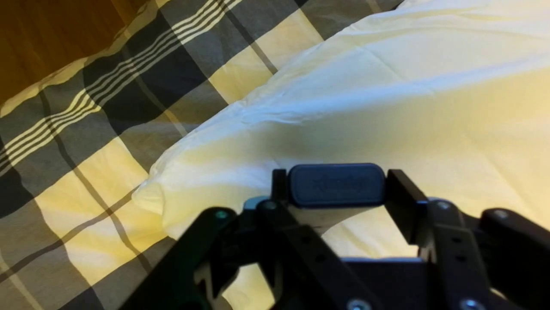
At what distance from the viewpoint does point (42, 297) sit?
0.43 m

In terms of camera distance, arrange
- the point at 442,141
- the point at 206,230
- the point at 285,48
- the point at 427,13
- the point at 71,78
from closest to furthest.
the point at 206,230 → the point at 442,141 → the point at 427,13 → the point at 285,48 → the point at 71,78

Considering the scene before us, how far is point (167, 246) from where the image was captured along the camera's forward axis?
42.3 centimetres

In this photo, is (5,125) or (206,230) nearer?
(206,230)

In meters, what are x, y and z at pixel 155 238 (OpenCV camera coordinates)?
(-0.165, 0.111, 0.427)

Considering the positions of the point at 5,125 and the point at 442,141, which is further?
the point at 5,125

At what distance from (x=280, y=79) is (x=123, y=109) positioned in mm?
229

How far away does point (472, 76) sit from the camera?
31.3cm

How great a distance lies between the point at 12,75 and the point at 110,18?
458 mm

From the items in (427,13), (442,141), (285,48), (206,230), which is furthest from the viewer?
(285,48)

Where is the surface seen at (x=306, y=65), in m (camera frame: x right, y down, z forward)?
(0.036, -0.111, 0.387)

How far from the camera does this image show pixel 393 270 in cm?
9.2

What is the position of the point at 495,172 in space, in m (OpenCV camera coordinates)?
(0.212, 0.016, 0.307)

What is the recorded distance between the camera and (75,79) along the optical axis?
0.48 meters

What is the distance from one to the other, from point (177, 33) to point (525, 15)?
0.41 metres

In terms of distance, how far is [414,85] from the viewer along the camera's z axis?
12.87 inches

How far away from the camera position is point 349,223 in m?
0.33

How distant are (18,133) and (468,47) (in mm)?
605

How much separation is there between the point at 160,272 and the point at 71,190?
0.44 meters

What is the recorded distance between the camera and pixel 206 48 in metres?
0.44

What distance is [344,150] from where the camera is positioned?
0.33 metres

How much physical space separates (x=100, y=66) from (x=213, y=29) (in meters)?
0.18

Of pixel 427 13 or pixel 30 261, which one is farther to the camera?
pixel 30 261
